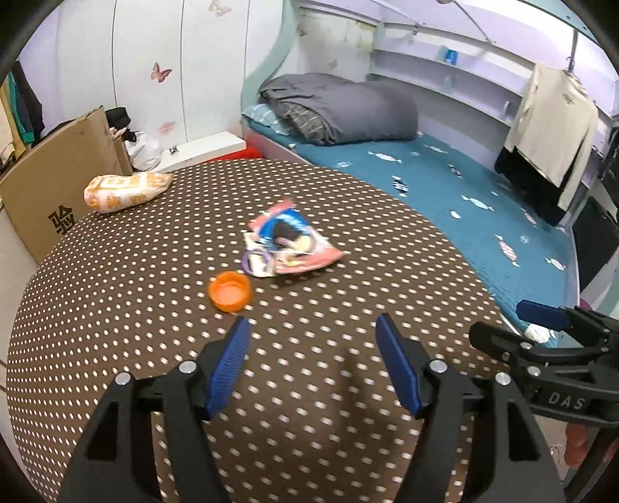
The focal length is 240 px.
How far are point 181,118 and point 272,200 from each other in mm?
1326

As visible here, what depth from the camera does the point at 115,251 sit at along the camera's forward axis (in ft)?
0.633

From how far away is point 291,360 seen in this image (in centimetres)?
14.5

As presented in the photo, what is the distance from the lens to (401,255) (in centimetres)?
21.6

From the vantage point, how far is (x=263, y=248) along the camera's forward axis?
20.2 cm

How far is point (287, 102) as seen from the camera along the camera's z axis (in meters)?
1.039

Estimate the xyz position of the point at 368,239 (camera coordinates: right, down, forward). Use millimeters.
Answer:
(56, -19, 228)

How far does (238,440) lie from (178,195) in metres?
0.275

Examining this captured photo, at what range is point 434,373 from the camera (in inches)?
2.67

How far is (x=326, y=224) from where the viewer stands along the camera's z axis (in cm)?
23.9

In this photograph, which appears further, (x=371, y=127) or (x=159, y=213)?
(x=371, y=127)

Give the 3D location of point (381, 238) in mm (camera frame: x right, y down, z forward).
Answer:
(70, -21, 231)

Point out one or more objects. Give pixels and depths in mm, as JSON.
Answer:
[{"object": "dotted table", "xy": [115, 309], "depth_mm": 151}, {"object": "orange cap", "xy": [229, 290], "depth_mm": 171}, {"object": "orange bag", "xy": [126, 191], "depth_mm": 219}, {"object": "crumpled wrapper", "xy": [288, 241], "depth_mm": 193}]

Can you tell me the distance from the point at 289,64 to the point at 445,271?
1.677 meters

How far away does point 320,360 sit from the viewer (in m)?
0.147

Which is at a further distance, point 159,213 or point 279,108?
point 279,108

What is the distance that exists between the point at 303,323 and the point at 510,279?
0.759m

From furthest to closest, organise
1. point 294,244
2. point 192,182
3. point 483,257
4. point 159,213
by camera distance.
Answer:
point 483,257 > point 192,182 > point 159,213 > point 294,244
